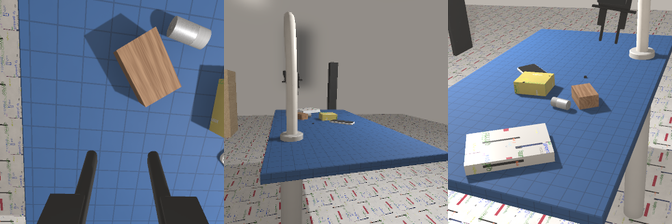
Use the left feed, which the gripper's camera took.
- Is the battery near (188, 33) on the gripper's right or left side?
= right
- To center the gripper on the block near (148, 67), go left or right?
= right
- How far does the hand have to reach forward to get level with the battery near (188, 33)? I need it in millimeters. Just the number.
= 157
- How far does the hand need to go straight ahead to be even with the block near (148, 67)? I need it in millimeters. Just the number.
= 132
